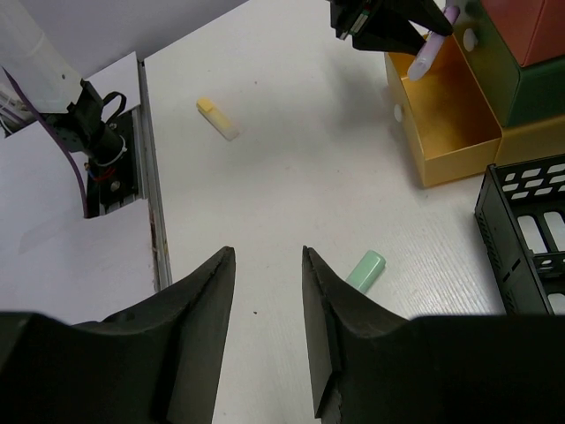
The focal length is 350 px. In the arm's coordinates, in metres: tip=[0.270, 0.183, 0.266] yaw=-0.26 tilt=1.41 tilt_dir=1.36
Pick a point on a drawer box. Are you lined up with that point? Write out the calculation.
Drawer box: pixel (523, 96)
Going straight down, the gripper lands at: (351, 347)
Gap right in the image ≈ 0.177 m
Gap up in the image ≈ 0.169 m
Image right, in the arm's axes = (cos(yaw), sin(yaw)) = (cos(-0.26), sin(-0.26)) = (0.966, -0.257)
Image up, in the arm's axes = (-sin(yaw), cos(yaw)) = (0.257, 0.966)
Move = gap right · image right + gap up · image up = 0.177 · (0.966, -0.257) + 0.169 · (0.257, 0.966) = (0.214, 0.118) m
Goal = tip + move = (0.270, 0.183) + (0.214, 0.118) = (0.484, 0.301) m
Distance to move = √(0.214² + 0.118²) = 0.244 m
Lined up (within 0.02 m)? 0.244 ≥ 0.02, so no
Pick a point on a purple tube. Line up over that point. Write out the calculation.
Purple tube: pixel (428, 52)
Going straight down, the gripper lands at: (351, 347)
Gap right in the image ≈ 0.116 m
Gap up in the image ≈ 0.237 m
Image right, in the arm's axes = (cos(yaw), sin(yaw)) = (cos(-0.26), sin(-0.26)) = (0.966, -0.257)
Image up, in the arm's axes = (-sin(yaw), cos(yaw)) = (0.257, 0.966)
Move = gap right · image right + gap up · image up = 0.116 · (0.966, -0.257) + 0.237 · (0.257, 0.966) = (0.173, 0.199) m
Goal = tip + move = (0.270, 0.183) + (0.173, 0.199) = (0.443, 0.382) m
Distance to move = √(0.173² + 0.199²) = 0.264 m
Lined up before the move (within 0.02 m)? 0.264 ≥ 0.02, so no
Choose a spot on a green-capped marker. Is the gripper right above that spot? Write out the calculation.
Green-capped marker: pixel (369, 268)
Going straight down, the gripper lands at: (351, 347)
Gap right in the image ≈ 0.029 m
Gap up in the image ≈ 0.078 m
Image right, in the arm's axes = (cos(yaw), sin(yaw)) = (cos(-0.26), sin(-0.26)) = (0.966, -0.257)
Image up, in the arm's axes = (-sin(yaw), cos(yaw)) = (0.257, 0.966)
Move = gap right · image right + gap up · image up = 0.029 · (0.966, -0.257) + 0.078 · (0.257, 0.966) = (0.048, 0.068) m
Goal = tip + move = (0.270, 0.183) + (0.048, 0.068) = (0.318, 0.251) m
Distance to move = √(0.048² + 0.068²) = 0.083 m
Lined up (within 0.02 m)? 0.083 ≥ 0.02, so no
